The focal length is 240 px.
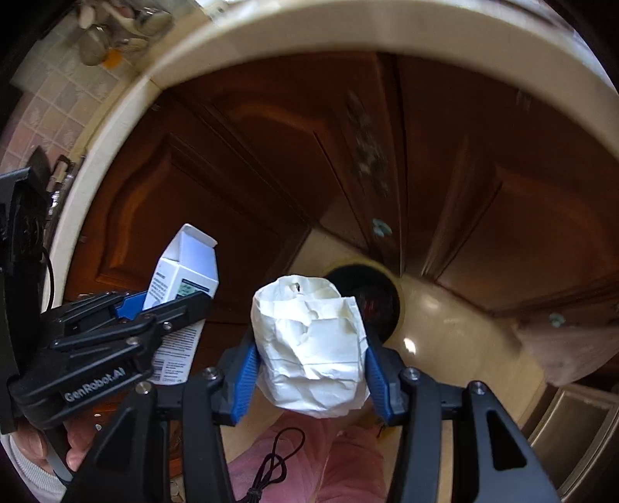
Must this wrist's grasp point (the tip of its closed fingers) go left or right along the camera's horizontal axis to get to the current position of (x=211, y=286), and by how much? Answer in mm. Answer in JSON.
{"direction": "left", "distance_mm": 70}

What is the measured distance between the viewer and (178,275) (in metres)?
0.133

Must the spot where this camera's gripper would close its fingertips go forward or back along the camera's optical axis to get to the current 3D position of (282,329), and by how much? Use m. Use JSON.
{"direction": "back", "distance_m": 0.036}

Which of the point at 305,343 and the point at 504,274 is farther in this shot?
the point at 504,274

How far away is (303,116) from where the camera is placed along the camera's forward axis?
0.210m

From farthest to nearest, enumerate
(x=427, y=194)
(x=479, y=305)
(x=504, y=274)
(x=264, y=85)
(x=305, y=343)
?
(x=479, y=305), (x=504, y=274), (x=427, y=194), (x=264, y=85), (x=305, y=343)

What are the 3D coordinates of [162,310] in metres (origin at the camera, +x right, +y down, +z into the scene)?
(-0.087, 0.026, 0.118)

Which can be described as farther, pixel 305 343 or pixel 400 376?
pixel 305 343

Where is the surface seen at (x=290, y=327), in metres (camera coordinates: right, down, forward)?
(-0.008, 0.025, 0.094)

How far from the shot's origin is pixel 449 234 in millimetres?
303

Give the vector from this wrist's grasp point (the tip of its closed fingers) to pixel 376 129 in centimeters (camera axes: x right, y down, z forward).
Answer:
(5.4, -15.0, 4.0)

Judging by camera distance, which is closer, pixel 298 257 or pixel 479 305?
pixel 479 305

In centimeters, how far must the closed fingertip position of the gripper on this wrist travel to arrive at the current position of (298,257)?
76.4

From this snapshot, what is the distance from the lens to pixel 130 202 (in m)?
0.313

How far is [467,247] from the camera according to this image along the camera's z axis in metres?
0.300

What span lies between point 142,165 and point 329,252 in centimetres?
66.4

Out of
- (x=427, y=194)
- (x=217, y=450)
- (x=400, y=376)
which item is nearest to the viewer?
(x=217, y=450)

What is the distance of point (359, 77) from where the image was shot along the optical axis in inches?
4.76

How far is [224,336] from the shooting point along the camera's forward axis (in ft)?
2.390

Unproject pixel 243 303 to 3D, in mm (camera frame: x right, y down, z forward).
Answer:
(-218, 122, 742)

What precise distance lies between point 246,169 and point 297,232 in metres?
0.350

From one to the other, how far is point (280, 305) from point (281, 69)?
0.187m

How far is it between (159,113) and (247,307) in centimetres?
63.5

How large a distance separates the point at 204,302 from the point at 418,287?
0.709 m

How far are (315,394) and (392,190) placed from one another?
23.3 centimetres

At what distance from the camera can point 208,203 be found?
463mm

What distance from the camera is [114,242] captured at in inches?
12.38
